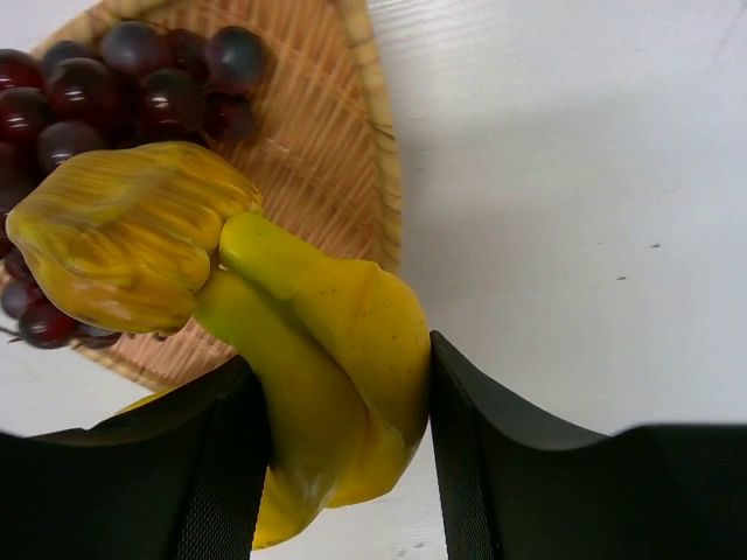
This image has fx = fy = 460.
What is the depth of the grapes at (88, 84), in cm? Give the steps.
Real span ≈ 1.9 cm
Edges: (77, 120), (96, 61)
Apparent span = √((96 - 77)² + (120 - 61)²) = 62 px
Depth = focal length · real span / apparent span = 460 · 1.9 / 62 = 14.1 cm
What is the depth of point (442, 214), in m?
0.22
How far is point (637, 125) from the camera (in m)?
0.20
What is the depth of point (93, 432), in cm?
7.0
